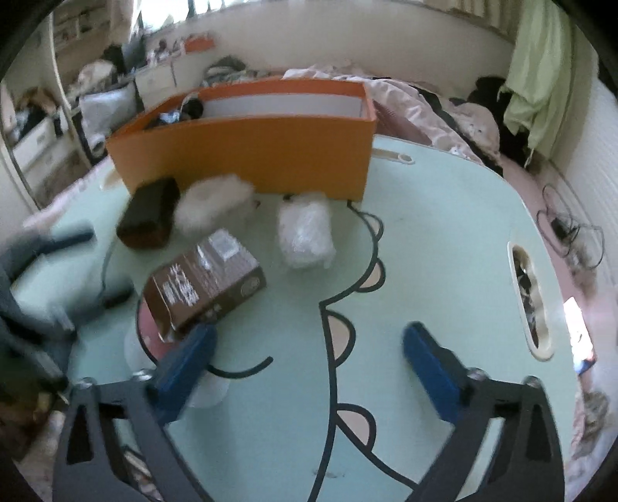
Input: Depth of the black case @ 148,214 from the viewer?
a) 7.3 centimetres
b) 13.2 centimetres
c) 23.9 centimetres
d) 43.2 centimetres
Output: b)
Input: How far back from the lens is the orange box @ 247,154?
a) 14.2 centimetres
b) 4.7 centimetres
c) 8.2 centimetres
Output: a)
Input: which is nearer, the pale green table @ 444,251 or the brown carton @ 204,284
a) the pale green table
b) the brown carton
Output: b)
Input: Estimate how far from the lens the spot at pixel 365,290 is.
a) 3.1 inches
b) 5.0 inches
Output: b)
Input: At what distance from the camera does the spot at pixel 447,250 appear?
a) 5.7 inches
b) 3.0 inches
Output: a)
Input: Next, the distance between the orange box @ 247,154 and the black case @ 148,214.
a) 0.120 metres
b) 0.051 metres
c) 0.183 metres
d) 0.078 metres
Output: d)
